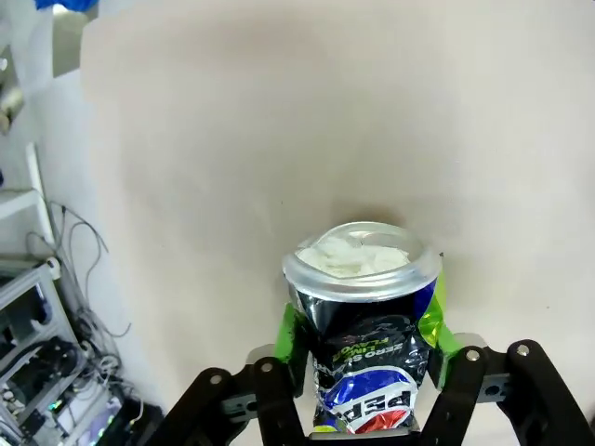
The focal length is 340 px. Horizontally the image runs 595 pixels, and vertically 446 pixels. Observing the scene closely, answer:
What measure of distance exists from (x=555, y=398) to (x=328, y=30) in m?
0.149

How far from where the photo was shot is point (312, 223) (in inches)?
5.79

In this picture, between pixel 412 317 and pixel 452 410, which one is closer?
pixel 452 410

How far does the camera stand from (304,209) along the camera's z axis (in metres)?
0.146

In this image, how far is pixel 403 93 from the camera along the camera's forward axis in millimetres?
122

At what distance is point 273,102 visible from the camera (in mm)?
132

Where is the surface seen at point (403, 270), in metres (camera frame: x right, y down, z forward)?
(0.034, 0.014, 0.103)

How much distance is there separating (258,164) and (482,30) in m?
0.112

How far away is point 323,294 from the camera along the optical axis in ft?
0.342

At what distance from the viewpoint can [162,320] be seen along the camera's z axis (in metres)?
0.184

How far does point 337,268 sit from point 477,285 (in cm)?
8.1

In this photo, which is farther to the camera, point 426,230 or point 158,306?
point 158,306

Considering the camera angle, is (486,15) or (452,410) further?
(486,15)

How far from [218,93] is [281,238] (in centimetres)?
7.0

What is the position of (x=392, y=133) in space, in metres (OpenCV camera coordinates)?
(0.038, -0.038, 0.128)

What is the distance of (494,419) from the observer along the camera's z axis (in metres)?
0.173

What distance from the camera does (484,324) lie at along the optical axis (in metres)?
0.149

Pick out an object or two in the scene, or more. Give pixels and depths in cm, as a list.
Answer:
- black can [364,297]: 10.1 cm
